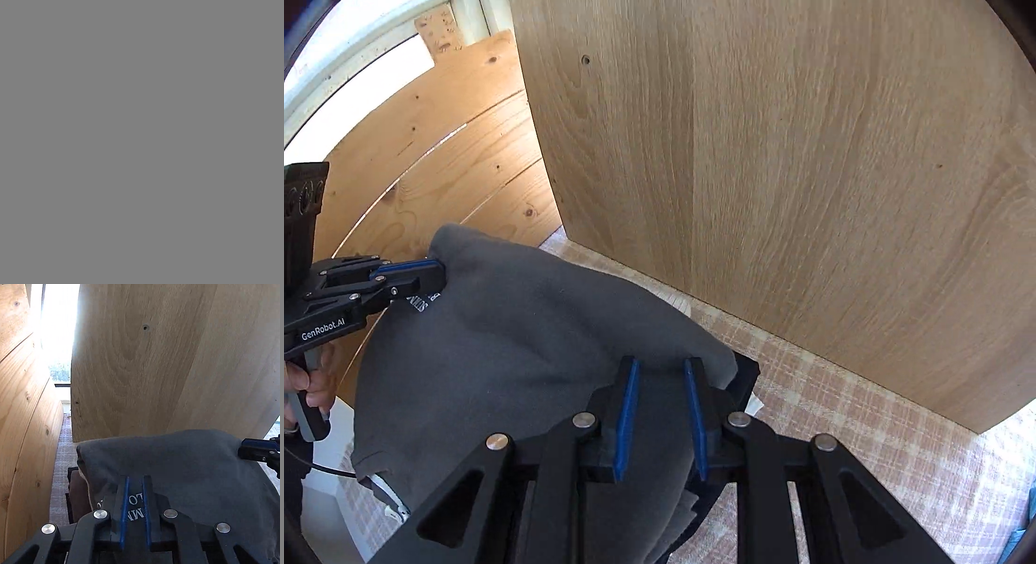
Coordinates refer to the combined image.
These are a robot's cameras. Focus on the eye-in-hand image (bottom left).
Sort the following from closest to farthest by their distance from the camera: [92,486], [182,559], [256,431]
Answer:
[182,559] < [92,486] < [256,431]

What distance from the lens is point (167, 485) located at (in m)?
0.127

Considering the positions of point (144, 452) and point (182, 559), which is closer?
point (182, 559)

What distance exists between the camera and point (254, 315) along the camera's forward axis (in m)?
0.170

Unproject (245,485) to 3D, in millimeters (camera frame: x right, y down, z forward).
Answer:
(105, 59, 139)

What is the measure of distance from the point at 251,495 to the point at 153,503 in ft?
0.389

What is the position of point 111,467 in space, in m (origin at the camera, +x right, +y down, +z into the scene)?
(-0.021, 0.033, 0.124)

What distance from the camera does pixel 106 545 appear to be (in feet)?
0.190

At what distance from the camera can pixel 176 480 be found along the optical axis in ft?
0.429

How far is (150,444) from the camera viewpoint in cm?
14.3

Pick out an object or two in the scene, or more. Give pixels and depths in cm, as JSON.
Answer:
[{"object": "grey garment", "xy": [183, 469], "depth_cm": 13.7}]

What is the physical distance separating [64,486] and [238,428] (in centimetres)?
37.2

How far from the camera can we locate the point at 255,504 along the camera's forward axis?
4.97 inches

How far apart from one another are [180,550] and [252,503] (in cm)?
12.7

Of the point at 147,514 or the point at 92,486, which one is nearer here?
the point at 147,514

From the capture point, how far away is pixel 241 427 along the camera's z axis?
13.69 inches

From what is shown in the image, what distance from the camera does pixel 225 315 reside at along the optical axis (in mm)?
166

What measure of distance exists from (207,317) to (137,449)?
0.171 m
